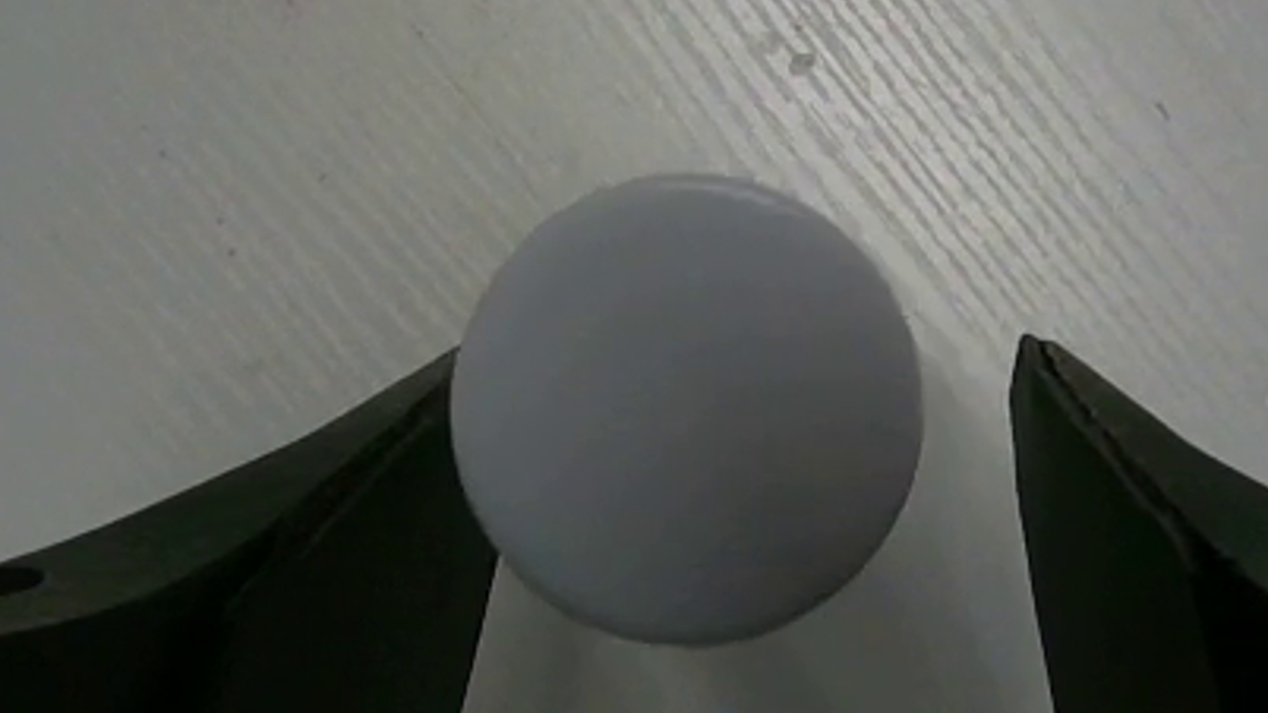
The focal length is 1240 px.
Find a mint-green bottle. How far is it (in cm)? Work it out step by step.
Position in the image: (692, 440)
Edges: (452, 410), (922, 410)
Size in pixels = 922 - 452 = 470 px
Actual size: about 3.0 cm
Distance = focal length * actual size / size in pixels = 1240 * 3.0 / 470 = 7.9 cm
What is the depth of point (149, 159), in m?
0.194
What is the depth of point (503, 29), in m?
0.196
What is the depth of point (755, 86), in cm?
19.6
